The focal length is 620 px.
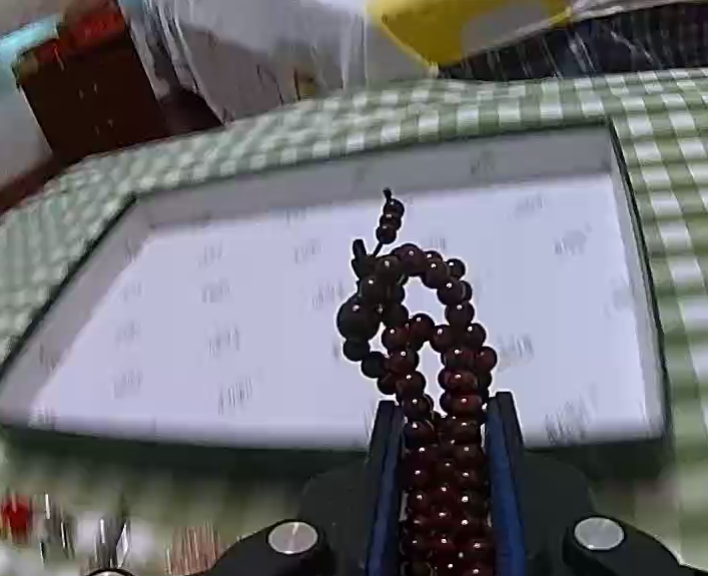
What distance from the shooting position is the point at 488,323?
27.0cm

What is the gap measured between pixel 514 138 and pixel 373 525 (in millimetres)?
294

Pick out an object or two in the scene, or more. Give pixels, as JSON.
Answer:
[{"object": "dark red bead bracelet", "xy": [437, 384]}]

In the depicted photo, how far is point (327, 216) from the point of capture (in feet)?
1.261

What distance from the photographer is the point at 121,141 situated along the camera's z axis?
2.154 meters

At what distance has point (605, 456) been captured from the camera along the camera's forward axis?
176 mm

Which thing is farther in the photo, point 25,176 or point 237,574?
point 25,176

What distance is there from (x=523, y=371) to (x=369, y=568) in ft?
0.597

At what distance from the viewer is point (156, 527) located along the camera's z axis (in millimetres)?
239

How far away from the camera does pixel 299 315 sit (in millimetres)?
318

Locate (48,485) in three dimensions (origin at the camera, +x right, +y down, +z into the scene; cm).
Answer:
(-15.9, 10.0, 27.6)

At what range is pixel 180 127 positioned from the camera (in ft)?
7.277

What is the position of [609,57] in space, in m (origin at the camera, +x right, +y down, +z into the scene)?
(0.286, -0.265, 0.622)

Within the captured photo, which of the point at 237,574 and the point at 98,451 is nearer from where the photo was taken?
the point at 237,574

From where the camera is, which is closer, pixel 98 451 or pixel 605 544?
pixel 605 544

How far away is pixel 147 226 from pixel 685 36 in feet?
2.283

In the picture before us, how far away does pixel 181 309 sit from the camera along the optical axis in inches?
14.08

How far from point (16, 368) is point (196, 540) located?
172 millimetres
